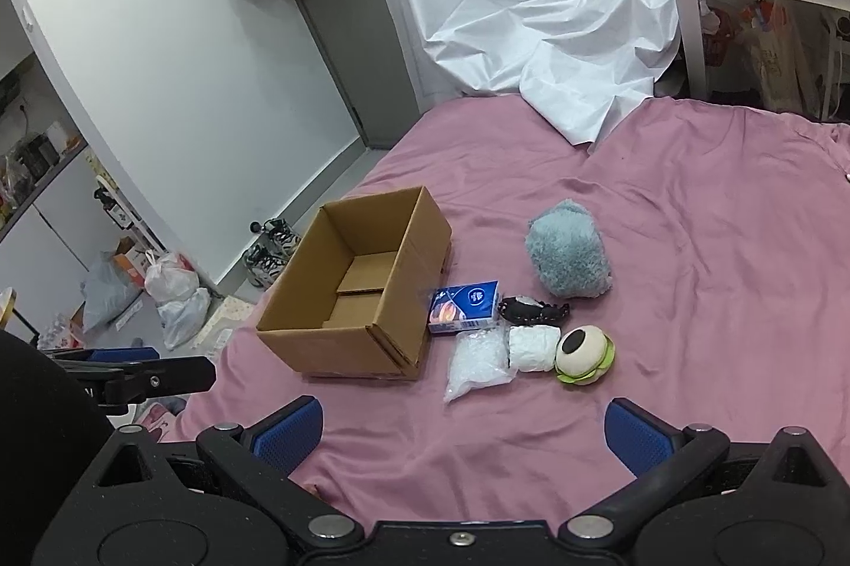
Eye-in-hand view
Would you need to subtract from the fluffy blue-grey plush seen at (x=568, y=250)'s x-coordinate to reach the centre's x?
yes

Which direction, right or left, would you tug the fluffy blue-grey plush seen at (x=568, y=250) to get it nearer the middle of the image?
left

